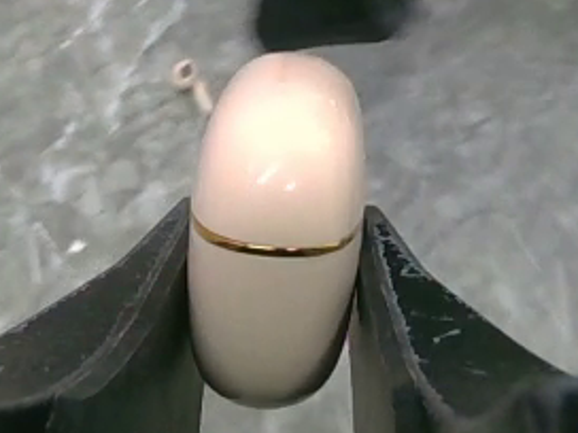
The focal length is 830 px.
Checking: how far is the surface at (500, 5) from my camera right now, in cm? That's 53.6 centimetres.
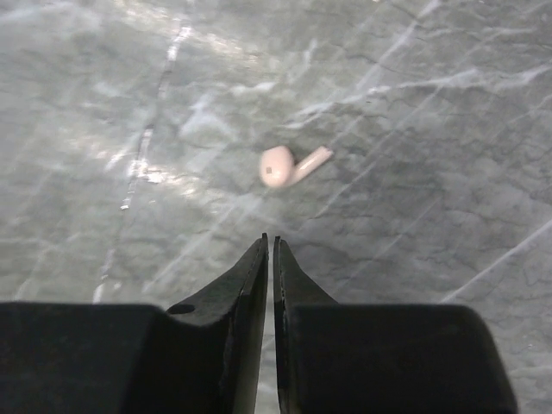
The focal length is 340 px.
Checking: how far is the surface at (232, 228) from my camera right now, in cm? That's 16.1 centimetres.
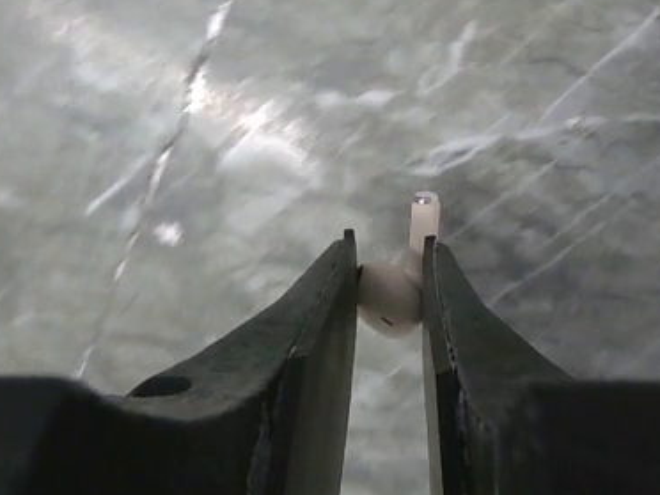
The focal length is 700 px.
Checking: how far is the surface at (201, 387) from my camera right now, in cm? That's 7.9 centimetres.
